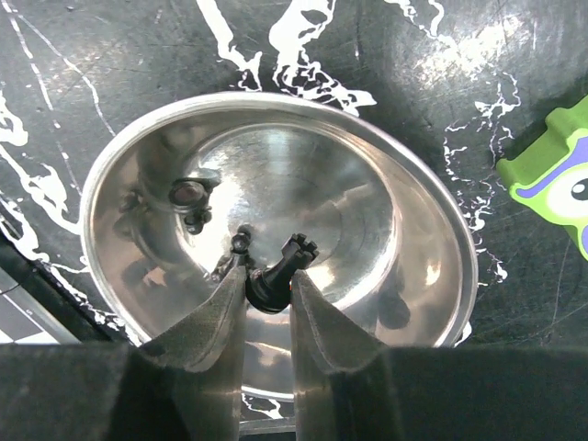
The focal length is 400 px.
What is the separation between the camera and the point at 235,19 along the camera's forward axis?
0.129m

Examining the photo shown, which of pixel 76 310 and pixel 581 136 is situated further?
pixel 76 310

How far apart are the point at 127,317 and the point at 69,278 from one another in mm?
80

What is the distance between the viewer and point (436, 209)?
11.7cm

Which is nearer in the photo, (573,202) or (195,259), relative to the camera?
(573,202)

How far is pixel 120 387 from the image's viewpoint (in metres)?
0.030

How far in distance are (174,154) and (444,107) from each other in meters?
0.098

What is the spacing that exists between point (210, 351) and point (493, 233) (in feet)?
0.429

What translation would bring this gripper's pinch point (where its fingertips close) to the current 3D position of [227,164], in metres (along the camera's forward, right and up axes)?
(0.008, -0.017, 0.043)

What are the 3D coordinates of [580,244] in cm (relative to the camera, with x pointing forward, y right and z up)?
(13.6, 9.5, -0.8)

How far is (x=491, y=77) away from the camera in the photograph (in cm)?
12.9

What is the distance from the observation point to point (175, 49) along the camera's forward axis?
0.137 metres

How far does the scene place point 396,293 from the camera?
16.5cm

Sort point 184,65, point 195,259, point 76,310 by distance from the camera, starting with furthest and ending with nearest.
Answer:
point 76,310 → point 195,259 → point 184,65

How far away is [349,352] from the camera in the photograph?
7.4 cm

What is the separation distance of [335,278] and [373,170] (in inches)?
2.18

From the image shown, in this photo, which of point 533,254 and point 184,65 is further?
point 533,254

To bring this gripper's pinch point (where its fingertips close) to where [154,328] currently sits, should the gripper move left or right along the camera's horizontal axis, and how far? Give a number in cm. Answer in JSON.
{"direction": "left", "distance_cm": 5.2}

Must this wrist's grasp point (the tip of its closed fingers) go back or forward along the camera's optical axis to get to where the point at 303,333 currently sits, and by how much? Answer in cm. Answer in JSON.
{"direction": "back", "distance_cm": 6.1}

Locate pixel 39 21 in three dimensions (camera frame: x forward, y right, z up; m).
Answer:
(0.139, -0.092, 0.072)

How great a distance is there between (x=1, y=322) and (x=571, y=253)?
11.60 inches

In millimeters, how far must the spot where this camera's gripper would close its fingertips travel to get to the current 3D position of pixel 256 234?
30

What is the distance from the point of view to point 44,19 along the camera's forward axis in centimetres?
13.8

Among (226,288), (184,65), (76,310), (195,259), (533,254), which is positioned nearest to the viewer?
(226,288)

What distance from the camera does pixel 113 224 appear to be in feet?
0.486

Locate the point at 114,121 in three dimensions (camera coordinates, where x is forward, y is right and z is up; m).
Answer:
(0.157, -0.073, 0.040)

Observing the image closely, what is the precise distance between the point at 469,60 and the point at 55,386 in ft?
0.449
